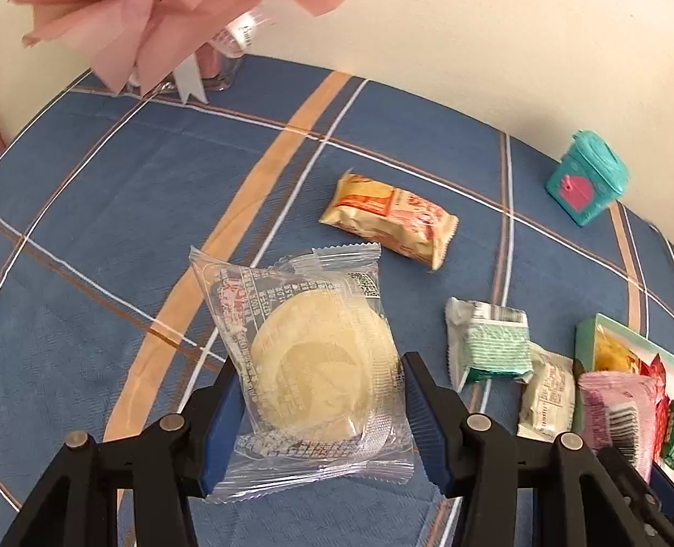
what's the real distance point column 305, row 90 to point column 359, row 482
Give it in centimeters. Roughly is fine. 39 centimetres
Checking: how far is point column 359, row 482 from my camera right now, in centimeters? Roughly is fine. 18 centimetres
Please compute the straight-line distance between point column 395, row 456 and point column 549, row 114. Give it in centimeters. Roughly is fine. 43 centimetres
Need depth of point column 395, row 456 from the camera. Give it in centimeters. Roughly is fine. 12 centimetres
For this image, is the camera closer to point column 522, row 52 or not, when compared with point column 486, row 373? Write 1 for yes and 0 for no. 0
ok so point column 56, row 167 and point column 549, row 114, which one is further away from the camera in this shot point column 549, row 114
